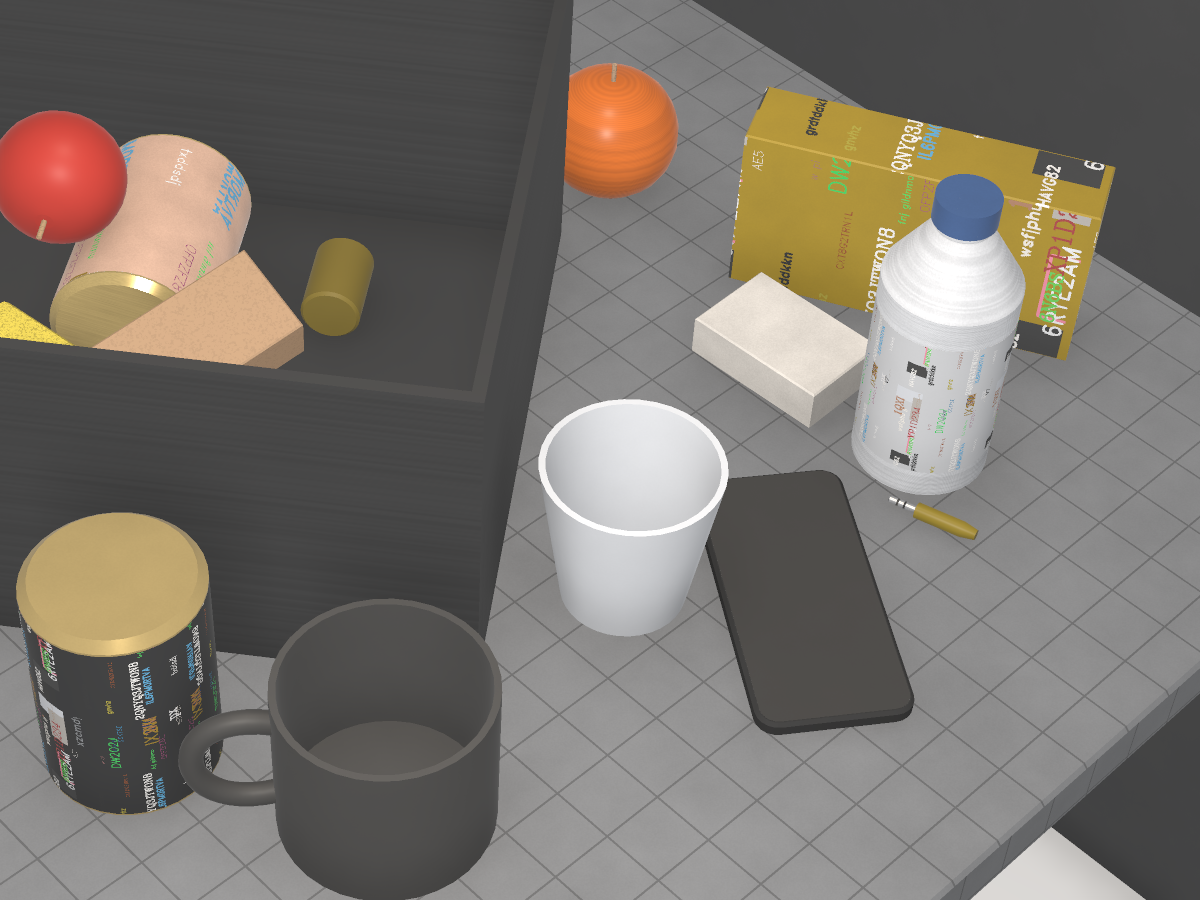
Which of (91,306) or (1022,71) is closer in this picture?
(91,306)

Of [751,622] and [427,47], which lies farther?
[427,47]

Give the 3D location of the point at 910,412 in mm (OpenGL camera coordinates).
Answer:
(142, 17, -1143)

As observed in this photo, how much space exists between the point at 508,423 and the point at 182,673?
0.641 feet

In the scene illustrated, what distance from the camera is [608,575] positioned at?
42.10 inches

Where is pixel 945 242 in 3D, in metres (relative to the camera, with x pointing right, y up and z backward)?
(0.151, 0.091, -1.095)

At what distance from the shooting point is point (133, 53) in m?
1.24

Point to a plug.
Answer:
[937, 518]

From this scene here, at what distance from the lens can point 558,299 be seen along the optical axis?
4.133ft

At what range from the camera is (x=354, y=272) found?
48.13 inches

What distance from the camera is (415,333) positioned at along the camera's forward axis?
123.3cm

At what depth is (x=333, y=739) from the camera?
1055mm

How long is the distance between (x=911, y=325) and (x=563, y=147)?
223 mm

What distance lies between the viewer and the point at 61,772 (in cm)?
101.7

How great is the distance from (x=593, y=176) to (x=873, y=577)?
27.9 cm

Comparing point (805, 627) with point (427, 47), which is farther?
point (427, 47)

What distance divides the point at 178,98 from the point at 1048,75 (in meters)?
0.55

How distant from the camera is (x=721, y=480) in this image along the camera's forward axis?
3.504 feet
